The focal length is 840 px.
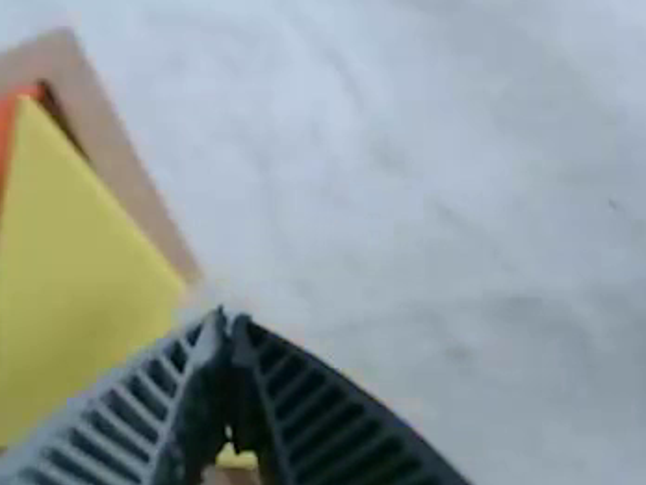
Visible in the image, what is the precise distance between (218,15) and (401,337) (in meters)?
0.09

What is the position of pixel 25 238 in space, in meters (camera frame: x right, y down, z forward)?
(-0.068, -0.001, 0.188)

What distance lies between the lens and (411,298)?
19.4 cm

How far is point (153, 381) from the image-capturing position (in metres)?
0.11

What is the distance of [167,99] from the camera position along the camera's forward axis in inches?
7.87

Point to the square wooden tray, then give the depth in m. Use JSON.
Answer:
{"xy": [117, 142], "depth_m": 0.197}

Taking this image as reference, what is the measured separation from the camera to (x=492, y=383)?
190 mm

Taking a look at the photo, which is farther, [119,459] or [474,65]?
[474,65]

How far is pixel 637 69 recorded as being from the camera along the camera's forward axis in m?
0.21

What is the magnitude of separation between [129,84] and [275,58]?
36 mm

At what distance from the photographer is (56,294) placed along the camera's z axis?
0.607 feet

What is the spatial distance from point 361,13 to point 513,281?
76mm

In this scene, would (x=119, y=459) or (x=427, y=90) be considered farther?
(x=427, y=90)

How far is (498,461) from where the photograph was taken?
0.604ft

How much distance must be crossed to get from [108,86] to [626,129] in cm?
12.7

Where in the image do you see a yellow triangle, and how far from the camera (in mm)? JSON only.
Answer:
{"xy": [60, 275], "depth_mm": 186}

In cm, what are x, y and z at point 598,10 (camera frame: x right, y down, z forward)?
(7.0, -5.9, 21.7)

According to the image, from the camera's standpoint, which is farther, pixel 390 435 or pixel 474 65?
pixel 474 65

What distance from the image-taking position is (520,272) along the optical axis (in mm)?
198
